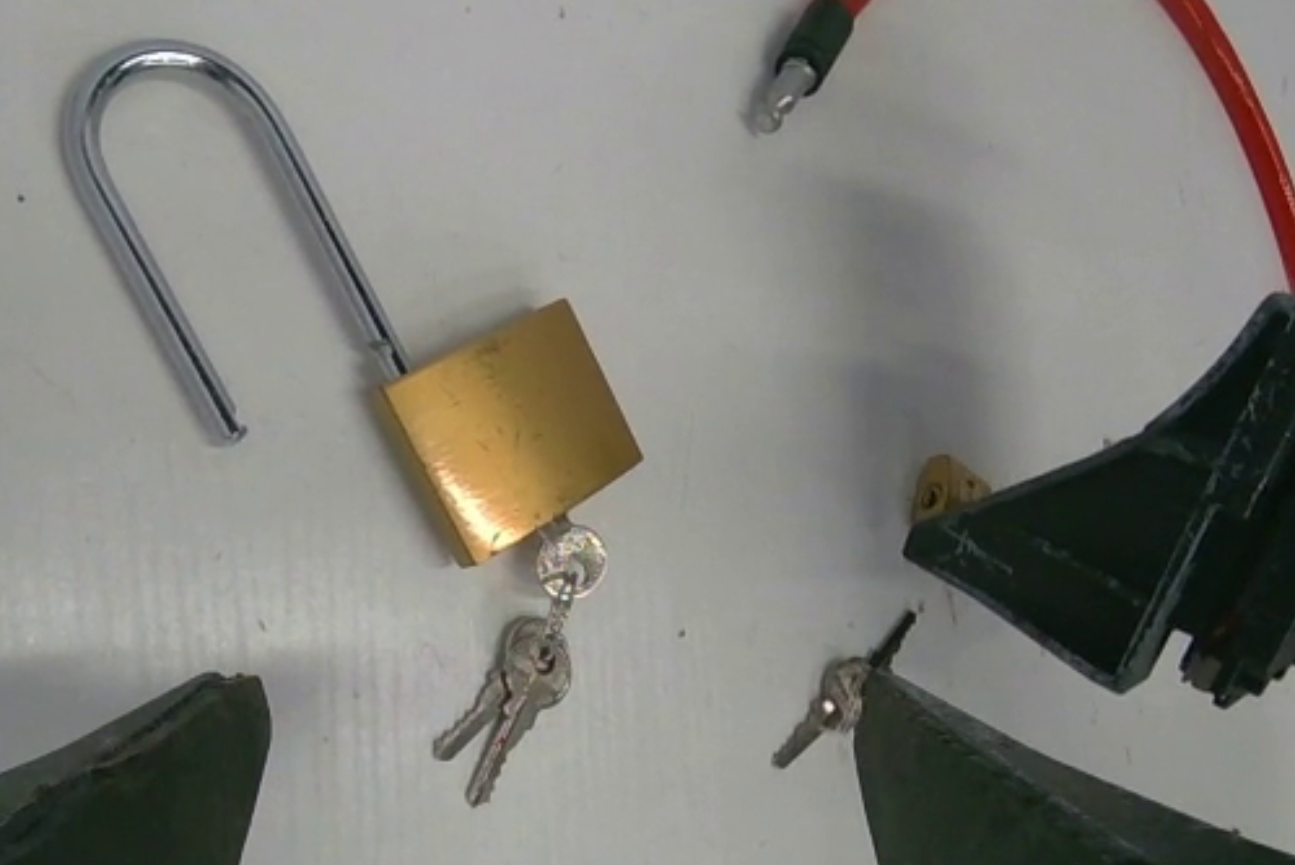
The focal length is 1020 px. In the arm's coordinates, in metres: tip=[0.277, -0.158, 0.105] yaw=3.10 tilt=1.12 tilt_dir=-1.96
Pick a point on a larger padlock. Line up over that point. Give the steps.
Larger padlock: pixel (515, 432)
Where the gripper would land: (326, 699)
Error right in the image ≈ 0.035 m
Error up in the image ≈ 0.060 m
Image right, in the arm's axes = (cos(yaw), sin(yaw)) = (cos(3.10), sin(3.10)) = (-0.999, 0.042)
Image up, in the arm's axes = (-sin(yaw), cos(yaw)) = (-0.042, -0.999)
Move = error right × image right + error up × image up = 0.035 × (-0.999, 0.042) + 0.060 × (-0.042, -0.999) = (-0.037, -0.058) m
Target = tip + move = (0.277, -0.158) + (-0.037, -0.058) = (0.240, -0.216) m
Length of the move = √((-0.037)² + (-0.058)²) = 0.069 m
Lined up before the move (within 0.02 m)? 0.069 ≥ 0.02, so no
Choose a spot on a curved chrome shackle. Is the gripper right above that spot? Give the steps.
Curved chrome shackle: pixel (141, 58)
Where the gripper would land: (326, 699)
Error right in the image ≈ -0.048 m
Error up in the image ≈ 0.129 m
Image right, in the arm's axes = (cos(yaw), sin(yaw)) = (cos(3.10), sin(3.10)) = (-0.999, 0.042)
Image up, in the arm's axes = (-sin(yaw), cos(yaw)) = (-0.042, -0.999)
Move = error right × image right + error up × image up = -0.048 × (-0.999, 0.042) + 0.129 × (-0.042, -0.999) = (0.043, -0.131) m
Target = tip + move = (0.277, -0.158) + (0.043, -0.131) = (0.320, -0.289) m
Length of the move = √(0.043² + (-0.131)²) = 0.138 m
Lined up (within 0.02 m)? 0.138 ≥ 0.02, so no
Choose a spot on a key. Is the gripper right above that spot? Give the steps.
Key: pixel (839, 705)
Where the gripper would land: (326, 699)
Error right in the image ≈ 0.161 m
Error up in the image ≈ 0.000 m
Image right, in the arm's axes = (cos(yaw), sin(yaw)) = (cos(3.10), sin(3.10)) = (-0.999, 0.042)
Image up, in the arm's axes = (-sin(yaw), cos(yaw)) = (-0.042, -0.999)
Move = error right × image right + error up × image up = 0.161 × (-0.999, 0.042) + 0.000 × (-0.042, -0.999) = (-0.161, 0.007) m
Target = tip + move = (0.277, -0.158) + (-0.161, 0.007) = (0.116, -0.151) m
Length of the move = √((-0.161)² + 0.007²) = 0.161 m
Lined up (within 0.02 m)? 0.161 ≥ 0.02, so no
